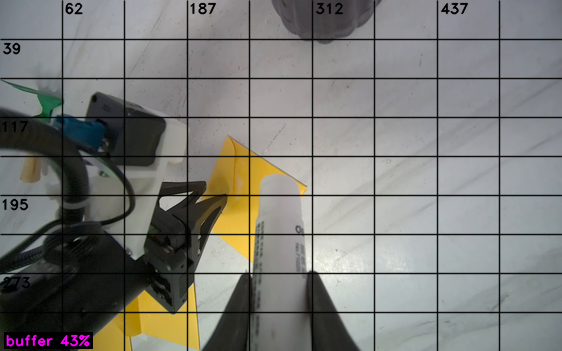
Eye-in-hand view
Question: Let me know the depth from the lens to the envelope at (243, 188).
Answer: 0.237 m

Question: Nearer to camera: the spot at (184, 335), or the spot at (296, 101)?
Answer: The spot at (296, 101)

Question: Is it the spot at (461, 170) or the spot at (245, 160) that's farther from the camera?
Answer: The spot at (245, 160)

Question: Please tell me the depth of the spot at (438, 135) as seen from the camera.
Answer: 0.174 m

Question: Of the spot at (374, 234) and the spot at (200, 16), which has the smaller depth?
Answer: The spot at (374, 234)

